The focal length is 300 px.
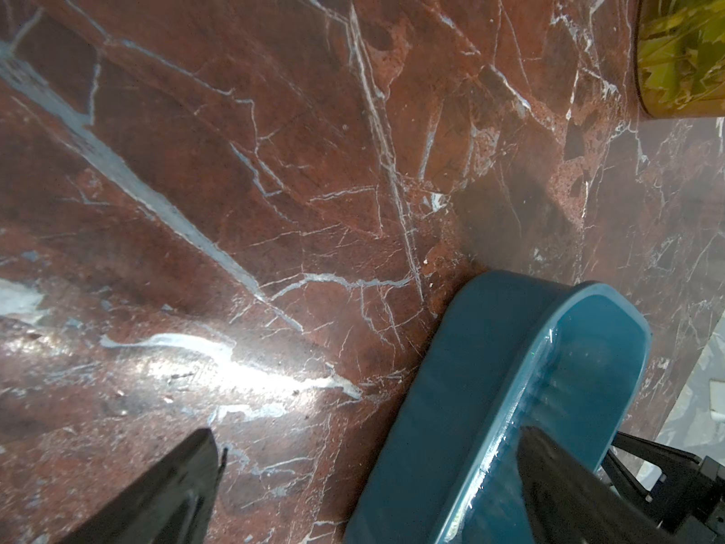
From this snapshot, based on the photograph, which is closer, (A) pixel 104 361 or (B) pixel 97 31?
(B) pixel 97 31

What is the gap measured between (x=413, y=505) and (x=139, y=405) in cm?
14.0

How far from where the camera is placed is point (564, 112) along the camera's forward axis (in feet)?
0.658

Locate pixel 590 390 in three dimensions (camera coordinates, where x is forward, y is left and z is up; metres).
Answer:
(0.243, -0.183, -0.089)

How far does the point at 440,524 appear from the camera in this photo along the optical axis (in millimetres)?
143

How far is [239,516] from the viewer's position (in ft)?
0.538

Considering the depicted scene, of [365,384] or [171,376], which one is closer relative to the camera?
[171,376]

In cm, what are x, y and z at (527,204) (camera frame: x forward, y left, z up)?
(20.8, -11.3, 4.3)

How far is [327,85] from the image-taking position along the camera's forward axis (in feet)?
0.415

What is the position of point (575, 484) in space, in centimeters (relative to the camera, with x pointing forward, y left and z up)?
(6.9, -4.8, -4.5)

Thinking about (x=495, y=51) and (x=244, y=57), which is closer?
(x=244, y=57)

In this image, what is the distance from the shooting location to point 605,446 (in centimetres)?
23.0

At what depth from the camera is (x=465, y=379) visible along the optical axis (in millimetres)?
164

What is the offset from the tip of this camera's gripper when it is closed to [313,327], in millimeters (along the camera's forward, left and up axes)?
(59, 26, 24)

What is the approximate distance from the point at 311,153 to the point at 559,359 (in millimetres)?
258

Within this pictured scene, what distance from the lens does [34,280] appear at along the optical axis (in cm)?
10.0

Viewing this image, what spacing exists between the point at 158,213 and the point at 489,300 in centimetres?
16.1

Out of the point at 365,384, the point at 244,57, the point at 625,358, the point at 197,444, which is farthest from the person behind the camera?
the point at 625,358

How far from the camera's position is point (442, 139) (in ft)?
0.527

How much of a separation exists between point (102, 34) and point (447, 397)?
0.648 feet

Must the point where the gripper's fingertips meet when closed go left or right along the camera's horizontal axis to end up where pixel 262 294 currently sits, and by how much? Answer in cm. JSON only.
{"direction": "left", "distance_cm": 4.6}

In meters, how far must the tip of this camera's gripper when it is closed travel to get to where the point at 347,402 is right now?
0.086

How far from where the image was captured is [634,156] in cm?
25.8

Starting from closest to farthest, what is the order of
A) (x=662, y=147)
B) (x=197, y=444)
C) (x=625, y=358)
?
(x=197, y=444) → (x=625, y=358) → (x=662, y=147)

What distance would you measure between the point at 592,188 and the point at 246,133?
260mm

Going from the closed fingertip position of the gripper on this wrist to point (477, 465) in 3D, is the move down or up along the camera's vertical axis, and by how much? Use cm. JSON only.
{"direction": "down", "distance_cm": 3.4}
